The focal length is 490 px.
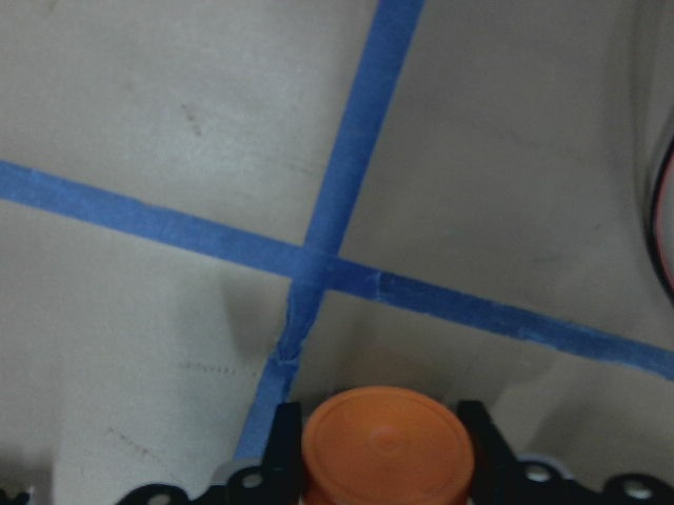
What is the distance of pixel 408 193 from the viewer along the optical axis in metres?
0.130

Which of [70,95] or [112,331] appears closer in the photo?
[70,95]

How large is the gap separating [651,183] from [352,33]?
90mm

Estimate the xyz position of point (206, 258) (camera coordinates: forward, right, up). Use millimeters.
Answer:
(134, -36, -1)

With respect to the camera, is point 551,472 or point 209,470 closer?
point 551,472

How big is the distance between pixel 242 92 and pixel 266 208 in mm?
30

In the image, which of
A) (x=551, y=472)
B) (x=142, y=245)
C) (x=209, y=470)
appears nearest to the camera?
(x=551, y=472)

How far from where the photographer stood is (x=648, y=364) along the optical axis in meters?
0.157

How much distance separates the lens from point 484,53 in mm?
118

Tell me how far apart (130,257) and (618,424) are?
6.53 inches

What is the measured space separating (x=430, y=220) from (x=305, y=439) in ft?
0.221

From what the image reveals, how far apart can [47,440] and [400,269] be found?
124 millimetres

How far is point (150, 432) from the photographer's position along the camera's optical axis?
0.156 m

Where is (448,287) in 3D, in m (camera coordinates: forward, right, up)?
(0.142, 0.031, -0.010)

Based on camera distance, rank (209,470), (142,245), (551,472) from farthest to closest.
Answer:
(209,470) → (142,245) → (551,472)

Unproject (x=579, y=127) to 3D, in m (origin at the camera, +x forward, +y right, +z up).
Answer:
(0.126, 0.062, 0.033)

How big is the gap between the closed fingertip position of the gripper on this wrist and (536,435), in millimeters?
55

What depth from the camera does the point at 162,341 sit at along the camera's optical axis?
143 mm

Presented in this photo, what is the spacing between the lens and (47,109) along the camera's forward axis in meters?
0.117

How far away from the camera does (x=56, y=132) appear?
4.68 inches

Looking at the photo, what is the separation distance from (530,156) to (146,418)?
137 mm

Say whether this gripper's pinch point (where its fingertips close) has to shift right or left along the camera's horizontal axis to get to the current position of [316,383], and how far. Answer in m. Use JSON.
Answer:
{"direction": "left", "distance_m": 0.020}

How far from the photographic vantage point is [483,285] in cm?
14.2

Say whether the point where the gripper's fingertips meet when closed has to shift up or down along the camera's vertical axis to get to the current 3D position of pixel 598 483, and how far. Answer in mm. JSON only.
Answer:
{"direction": "down", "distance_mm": 26}

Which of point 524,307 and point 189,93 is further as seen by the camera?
point 524,307

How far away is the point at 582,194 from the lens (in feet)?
0.436

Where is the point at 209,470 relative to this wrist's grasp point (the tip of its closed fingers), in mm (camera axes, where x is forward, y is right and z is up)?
(3, -56, -15)
